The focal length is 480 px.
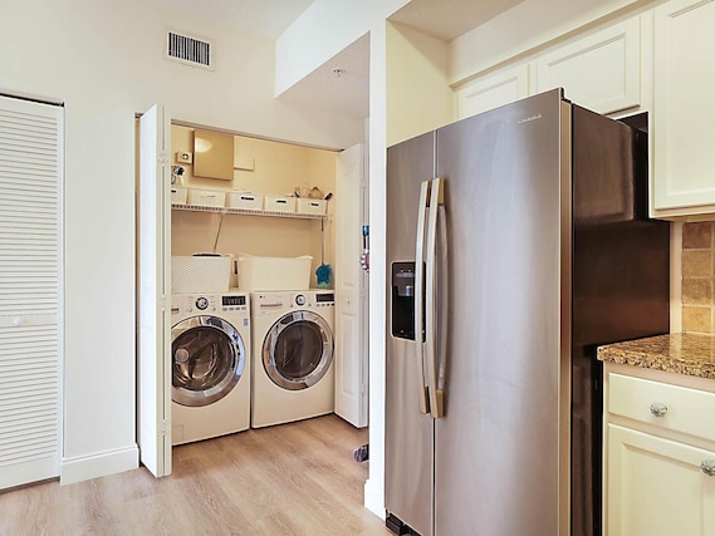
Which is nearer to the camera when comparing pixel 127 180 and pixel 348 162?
pixel 127 180

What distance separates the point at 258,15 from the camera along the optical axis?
2926 millimetres

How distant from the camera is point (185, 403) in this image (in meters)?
3.16

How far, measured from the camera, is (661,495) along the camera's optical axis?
4.62 ft

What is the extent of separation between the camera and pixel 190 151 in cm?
389

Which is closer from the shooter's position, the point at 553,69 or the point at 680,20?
the point at 680,20

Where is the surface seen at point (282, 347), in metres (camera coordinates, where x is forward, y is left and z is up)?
(3.61, 0.56, -0.59)

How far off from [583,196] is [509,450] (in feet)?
2.79

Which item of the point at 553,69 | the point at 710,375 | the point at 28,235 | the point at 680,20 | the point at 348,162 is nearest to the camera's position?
the point at 710,375

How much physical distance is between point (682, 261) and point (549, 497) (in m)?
1.06

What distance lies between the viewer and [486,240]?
166 cm

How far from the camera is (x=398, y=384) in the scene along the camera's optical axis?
2.06 meters

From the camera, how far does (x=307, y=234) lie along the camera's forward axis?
449 cm

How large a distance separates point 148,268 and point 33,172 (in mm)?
740

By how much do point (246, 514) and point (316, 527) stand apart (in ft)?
1.18

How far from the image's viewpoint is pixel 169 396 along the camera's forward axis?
2.67m

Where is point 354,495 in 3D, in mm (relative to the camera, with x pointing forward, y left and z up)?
(2475, 12, -1161)

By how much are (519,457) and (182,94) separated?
2.66 meters

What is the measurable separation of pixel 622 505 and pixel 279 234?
3378mm

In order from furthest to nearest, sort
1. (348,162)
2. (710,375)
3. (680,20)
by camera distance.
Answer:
1. (348,162)
2. (680,20)
3. (710,375)

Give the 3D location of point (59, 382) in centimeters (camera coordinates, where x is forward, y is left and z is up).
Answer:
(263, 159, -61)

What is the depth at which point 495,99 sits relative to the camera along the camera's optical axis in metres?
2.26
